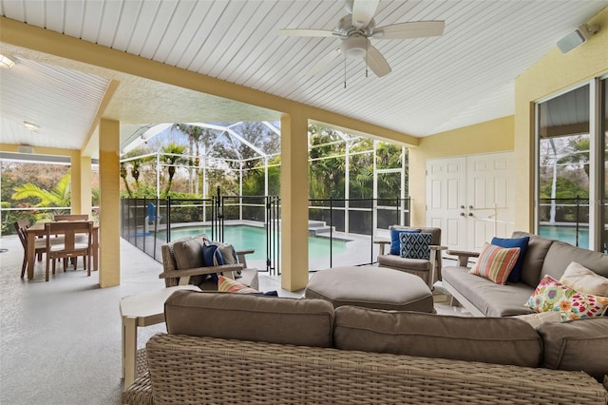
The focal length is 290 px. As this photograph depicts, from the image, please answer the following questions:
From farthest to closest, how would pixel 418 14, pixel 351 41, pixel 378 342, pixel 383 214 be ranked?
pixel 383 214, pixel 418 14, pixel 351 41, pixel 378 342

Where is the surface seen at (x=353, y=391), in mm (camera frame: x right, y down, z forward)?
(167, 630, 980)

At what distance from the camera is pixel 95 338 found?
258 cm

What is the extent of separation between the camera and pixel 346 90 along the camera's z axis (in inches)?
152

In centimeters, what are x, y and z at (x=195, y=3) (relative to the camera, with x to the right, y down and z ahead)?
(-80, -147, 217)

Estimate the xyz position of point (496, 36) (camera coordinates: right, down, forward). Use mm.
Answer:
(2020, -1740, 3082)

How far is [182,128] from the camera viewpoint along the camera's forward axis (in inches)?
465

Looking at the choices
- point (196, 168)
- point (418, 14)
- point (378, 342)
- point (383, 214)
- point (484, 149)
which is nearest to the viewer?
point (378, 342)

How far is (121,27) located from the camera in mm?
2352

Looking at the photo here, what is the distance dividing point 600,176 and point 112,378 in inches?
182

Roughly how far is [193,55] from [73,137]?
5.35 meters

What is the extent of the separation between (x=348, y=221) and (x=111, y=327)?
7.27 meters

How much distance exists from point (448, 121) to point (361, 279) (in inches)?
171

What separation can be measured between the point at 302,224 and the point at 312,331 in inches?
122

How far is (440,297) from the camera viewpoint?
147 inches

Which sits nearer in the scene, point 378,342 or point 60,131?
point 378,342

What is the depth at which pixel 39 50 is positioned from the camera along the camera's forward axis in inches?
91.0

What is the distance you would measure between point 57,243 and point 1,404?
12.2ft

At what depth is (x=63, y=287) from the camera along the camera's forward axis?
3973 mm

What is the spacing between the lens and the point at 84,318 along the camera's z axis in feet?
9.91

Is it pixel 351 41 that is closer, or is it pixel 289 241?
pixel 351 41

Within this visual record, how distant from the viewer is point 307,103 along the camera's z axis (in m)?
4.17

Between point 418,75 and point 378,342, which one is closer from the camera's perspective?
point 378,342
